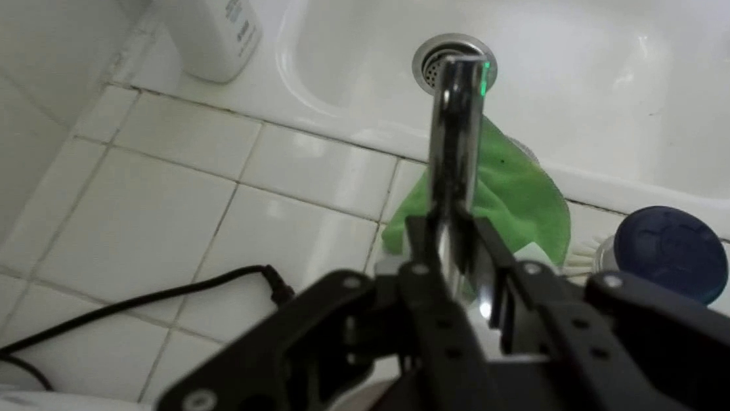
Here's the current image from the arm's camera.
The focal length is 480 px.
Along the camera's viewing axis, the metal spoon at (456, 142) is 171 mm out.
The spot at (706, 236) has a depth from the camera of 265 mm.
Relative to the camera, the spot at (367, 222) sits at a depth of 354 mm.
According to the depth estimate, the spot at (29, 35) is 329 mm from the camera.
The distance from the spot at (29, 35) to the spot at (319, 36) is 256 mm.
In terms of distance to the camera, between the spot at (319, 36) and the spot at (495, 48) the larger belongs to the spot at (495, 48).
